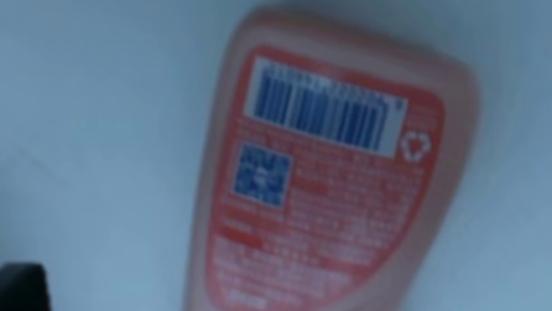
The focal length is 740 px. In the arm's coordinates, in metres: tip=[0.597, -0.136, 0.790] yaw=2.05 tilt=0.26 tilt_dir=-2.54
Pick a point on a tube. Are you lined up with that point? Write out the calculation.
Tube: at (328, 197)
Spot straight below the gripper: (332, 228)
Gap right in the image ≈ 0.000 m
Gap up in the image ≈ 0.007 m
Image right, in the arm's axes = (cos(yaw), sin(yaw)) = (cos(2.05), sin(2.05)) = (-0.461, 0.887)
Image up, in the arm's axes = (-sin(yaw), cos(yaw)) = (-0.887, -0.461)
Move = gap right × image right + gap up × image up = 0.000 × (-0.461, 0.887) + 0.007 × (-0.887, -0.461) = (-0.006, -0.003) m
New position = tip + move = (0.597, -0.136) + (-0.006, -0.003) = (0.591, -0.139) m
Length of the move = √((-0.006)² + (-0.003)²) = 0.007 m
Lined up (within 0.02 m)? 0.007 < 0.02, so yes
